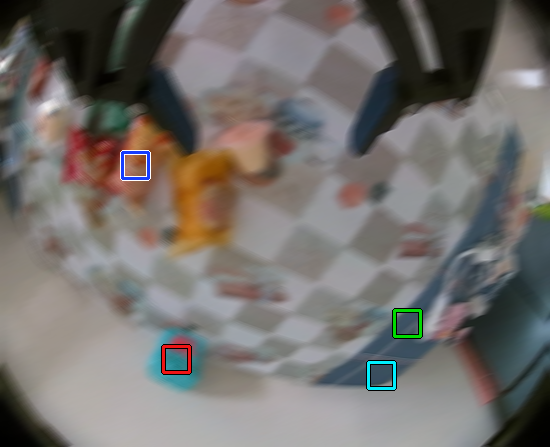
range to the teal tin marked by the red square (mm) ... 228
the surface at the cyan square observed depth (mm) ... 371
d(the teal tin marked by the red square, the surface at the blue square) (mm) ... 269
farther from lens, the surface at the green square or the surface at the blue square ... surface at the green square
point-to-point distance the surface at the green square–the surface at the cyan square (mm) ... 241
